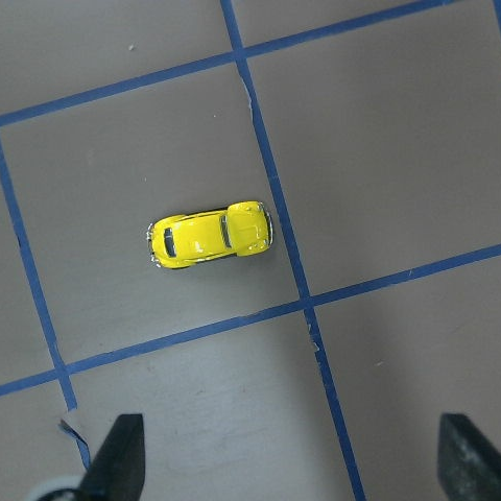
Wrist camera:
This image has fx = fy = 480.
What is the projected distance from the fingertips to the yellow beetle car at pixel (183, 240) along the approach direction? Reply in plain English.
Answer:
Estimated 26.9 cm.
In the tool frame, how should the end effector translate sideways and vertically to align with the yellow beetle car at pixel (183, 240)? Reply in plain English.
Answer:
Shift 7.1 cm left and 4.0 cm up.
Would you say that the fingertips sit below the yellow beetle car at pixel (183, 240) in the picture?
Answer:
Yes.
